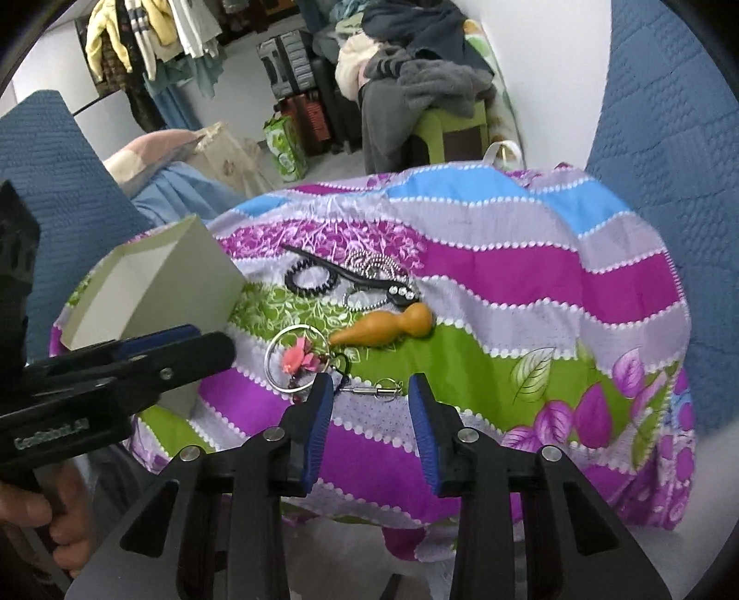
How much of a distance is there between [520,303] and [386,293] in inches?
4.97

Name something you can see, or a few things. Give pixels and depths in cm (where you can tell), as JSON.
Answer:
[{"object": "flower", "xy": [298, 359], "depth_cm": 23.3}, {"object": "box", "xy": [153, 286], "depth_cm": 19.2}, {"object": "bead chain", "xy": [370, 266]}, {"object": "small screwdriver", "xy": [374, 389], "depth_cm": 21.4}, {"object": "cloth-covered desk", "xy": [531, 296], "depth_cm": 22.0}, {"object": "gourd", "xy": [388, 326], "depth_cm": 22.5}]

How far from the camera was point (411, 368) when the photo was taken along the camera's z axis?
0.719 ft

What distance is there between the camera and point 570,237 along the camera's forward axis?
22.5 centimetres

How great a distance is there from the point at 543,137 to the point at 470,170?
41.0cm

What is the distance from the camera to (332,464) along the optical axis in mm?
183

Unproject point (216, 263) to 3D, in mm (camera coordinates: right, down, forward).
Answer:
(-161, -47, 270)

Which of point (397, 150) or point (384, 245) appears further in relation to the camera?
point (397, 150)

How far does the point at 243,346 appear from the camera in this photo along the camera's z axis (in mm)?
265

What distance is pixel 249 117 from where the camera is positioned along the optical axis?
5.938 ft

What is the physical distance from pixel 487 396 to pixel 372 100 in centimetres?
76.3

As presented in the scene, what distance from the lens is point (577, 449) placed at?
0.13m

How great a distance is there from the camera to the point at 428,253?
0.904 feet

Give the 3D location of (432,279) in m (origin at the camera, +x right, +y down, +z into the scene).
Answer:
(0.057, -0.025, 0.246)

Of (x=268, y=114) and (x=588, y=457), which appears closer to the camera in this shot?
(x=588, y=457)

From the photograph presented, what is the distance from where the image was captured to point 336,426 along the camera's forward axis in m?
0.20

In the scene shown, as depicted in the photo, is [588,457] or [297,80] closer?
[588,457]

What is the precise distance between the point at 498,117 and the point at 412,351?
0.76 metres
